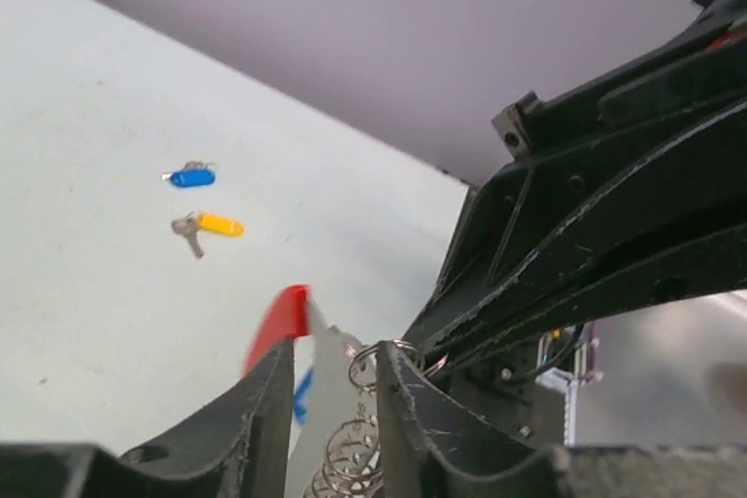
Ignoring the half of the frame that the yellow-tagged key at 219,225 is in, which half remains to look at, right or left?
right
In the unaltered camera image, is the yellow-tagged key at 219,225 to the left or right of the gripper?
left
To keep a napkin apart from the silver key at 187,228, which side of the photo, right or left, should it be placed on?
right
